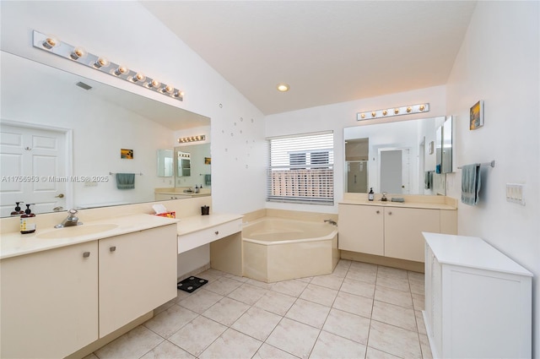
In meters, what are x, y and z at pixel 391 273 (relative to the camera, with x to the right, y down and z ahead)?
(1.53, 1.18, 2.67)

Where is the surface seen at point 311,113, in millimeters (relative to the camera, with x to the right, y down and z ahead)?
(701, -1104, 3562)

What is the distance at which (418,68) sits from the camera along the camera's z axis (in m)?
2.43

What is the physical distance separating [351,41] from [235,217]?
2243 mm

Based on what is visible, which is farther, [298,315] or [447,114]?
[447,114]

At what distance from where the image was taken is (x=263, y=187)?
3928mm

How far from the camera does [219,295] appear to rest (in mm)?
2211

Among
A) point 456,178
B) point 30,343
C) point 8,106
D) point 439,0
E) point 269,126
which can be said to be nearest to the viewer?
point 30,343

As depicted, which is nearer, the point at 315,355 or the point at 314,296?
the point at 315,355

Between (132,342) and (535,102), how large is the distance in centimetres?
281

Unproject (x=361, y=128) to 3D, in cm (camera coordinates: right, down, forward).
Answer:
(137, -76, 317)

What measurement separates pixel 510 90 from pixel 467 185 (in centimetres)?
75

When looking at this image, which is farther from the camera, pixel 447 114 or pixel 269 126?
pixel 269 126

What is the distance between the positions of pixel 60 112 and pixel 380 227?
3383 millimetres

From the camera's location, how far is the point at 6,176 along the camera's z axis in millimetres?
1329

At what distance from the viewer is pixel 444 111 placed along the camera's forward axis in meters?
2.72

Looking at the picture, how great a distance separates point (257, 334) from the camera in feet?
5.39

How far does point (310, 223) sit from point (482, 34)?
277 centimetres

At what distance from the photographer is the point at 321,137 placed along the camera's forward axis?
11.7ft

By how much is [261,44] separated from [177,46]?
922 millimetres

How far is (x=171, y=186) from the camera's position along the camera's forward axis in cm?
236

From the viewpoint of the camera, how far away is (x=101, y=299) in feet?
4.33

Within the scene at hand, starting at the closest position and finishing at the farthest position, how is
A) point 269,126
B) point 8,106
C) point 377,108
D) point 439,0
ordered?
1. point 8,106
2. point 439,0
3. point 377,108
4. point 269,126
